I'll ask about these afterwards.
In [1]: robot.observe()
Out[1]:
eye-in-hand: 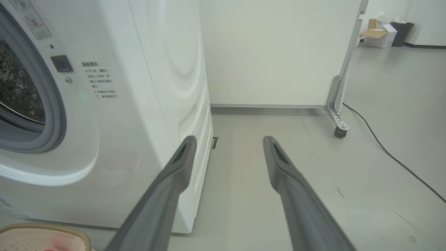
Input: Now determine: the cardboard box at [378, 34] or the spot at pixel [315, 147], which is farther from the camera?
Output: cardboard box at [378, 34]
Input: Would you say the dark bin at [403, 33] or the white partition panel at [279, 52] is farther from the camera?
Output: dark bin
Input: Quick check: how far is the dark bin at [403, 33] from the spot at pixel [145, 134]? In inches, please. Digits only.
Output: 171.6
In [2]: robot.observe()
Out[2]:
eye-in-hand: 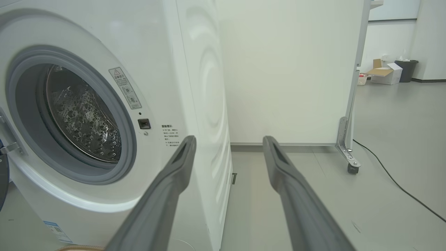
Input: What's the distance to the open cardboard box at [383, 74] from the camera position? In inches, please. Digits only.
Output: 117.6
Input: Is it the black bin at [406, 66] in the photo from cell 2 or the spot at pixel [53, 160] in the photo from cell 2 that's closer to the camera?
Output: spot at pixel [53, 160] in the photo from cell 2
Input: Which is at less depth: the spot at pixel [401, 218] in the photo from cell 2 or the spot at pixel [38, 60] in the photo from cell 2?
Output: spot at pixel [38, 60] in the photo from cell 2
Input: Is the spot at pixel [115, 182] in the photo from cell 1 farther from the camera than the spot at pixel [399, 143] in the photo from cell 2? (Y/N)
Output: N
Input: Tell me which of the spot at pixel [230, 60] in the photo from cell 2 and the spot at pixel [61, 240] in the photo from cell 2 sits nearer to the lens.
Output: spot at pixel [61, 240] in the photo from cell 2
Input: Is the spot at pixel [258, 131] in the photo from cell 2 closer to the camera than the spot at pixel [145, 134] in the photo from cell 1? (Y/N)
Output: N
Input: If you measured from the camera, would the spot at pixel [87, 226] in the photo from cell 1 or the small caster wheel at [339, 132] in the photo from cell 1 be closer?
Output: spot at pixel [87, 226] in the photo from cell 1
